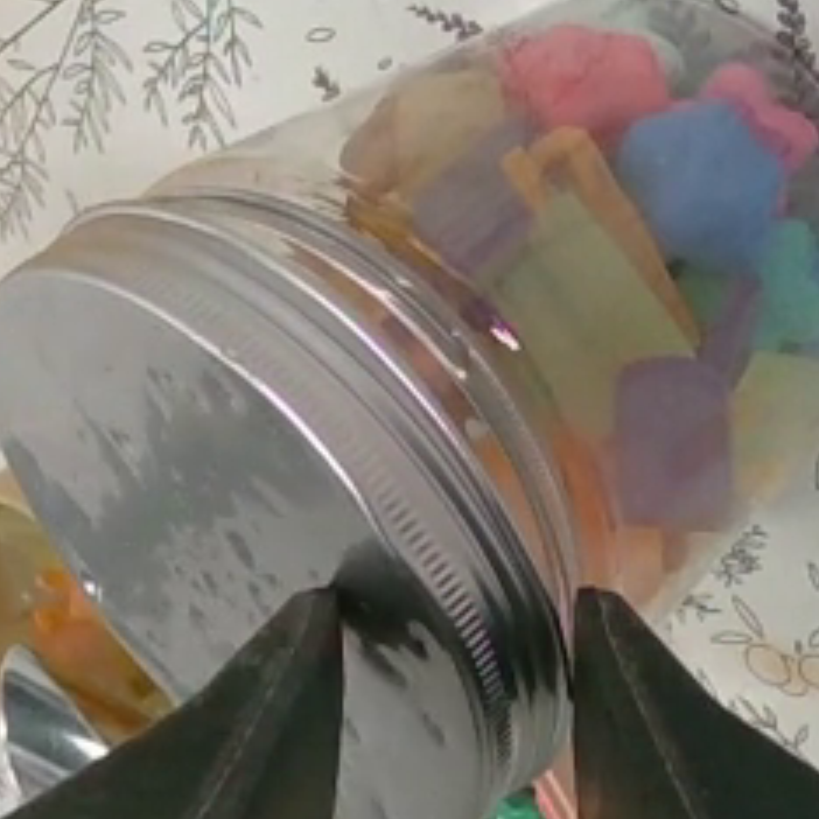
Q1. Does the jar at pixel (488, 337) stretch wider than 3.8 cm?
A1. Yes.

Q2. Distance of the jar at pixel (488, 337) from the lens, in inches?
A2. 5.7

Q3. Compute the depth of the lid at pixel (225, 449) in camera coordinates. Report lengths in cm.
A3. 14.4

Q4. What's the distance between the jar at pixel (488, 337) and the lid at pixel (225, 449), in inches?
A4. 1.2

